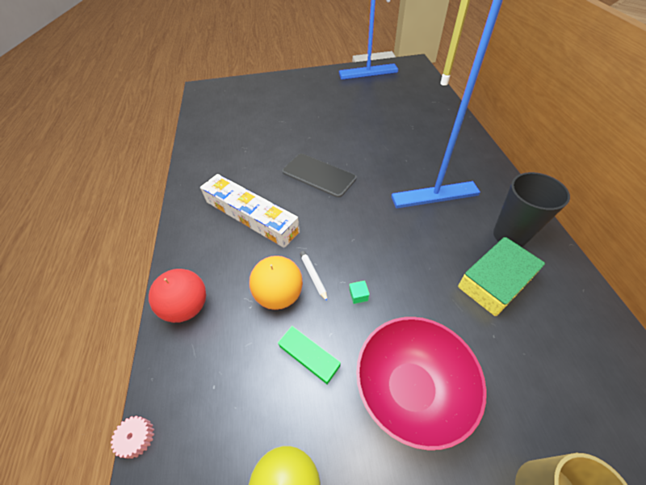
How far off is the pencil @ <313, 275> from whoever took this picture in millimetres? A rough figure will do. Answer in JSON.
=> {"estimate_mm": 515}
The box @ <251, 210> vs the phone @ <320, 175>, which is nearer the lens? Answer in JSON.
=> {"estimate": "box"}
How far away from the viewer does the block @ <358, 292> sit in millimetres? A rough figure will do. Answer in JSON.
=> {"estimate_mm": 482}
camera to the point at <279, 227> distance pls
Report lengths in millimetres. A rough figure will do. Answer in JSON.
=> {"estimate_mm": 537}
i need the depth for the point at <102, 402>
Report lengths in millimetres. A rough figure will do. Answer in JSON.
=> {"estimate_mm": 1018}
Is the point at <418, 294> less than 780 millimeters away from where the picture was taken? Answer in JSON.
=> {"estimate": true}
